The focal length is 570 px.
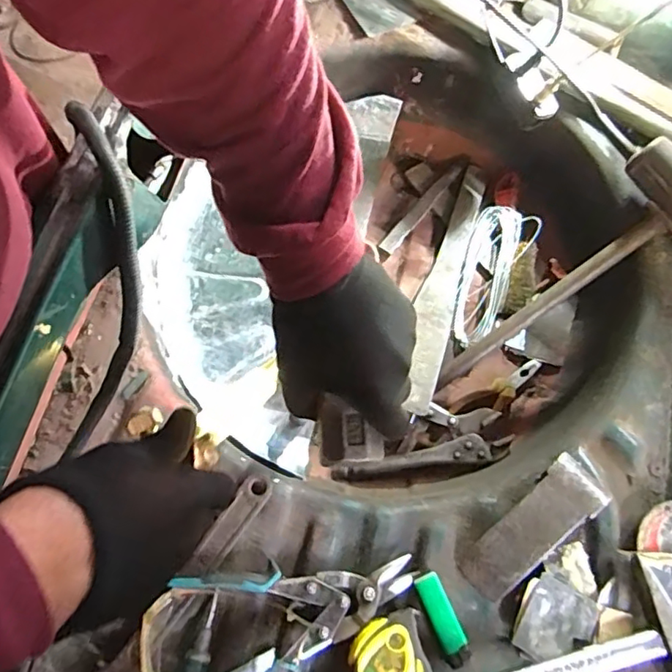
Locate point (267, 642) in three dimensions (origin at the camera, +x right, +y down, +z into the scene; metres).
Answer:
(-0.064, 0.285, 0.529)

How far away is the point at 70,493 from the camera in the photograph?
0.932 feet

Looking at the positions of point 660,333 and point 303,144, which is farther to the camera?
point 660,333

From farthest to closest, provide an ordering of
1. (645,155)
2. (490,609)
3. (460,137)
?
1. (460,137)
2. (645,155)
3. (490,609)

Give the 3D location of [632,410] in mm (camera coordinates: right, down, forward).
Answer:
(326, 82, 624)

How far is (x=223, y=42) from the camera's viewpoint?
25.3cm

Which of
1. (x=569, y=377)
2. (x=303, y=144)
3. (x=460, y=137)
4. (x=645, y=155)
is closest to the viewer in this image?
(x=303, y=144)

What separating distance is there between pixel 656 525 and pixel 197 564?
1.492ft

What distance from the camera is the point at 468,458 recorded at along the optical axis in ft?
2.315

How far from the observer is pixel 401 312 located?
397 millimetres

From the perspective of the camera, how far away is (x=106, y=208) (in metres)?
0.406

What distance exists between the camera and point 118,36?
24.7 centimetres

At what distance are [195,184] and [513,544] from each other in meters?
0.623

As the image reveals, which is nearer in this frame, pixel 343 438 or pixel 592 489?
pixel 343 438

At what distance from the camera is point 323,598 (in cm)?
52.4

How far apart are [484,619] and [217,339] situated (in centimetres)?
45.7

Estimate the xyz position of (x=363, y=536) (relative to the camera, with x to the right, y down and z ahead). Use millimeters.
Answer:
(27, 199, 566)

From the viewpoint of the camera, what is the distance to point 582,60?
0.777m

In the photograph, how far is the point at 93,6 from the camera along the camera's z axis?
0.233m

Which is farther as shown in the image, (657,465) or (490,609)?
(657,465)

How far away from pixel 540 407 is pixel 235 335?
0.416 meters

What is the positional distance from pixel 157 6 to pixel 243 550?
1.535ft
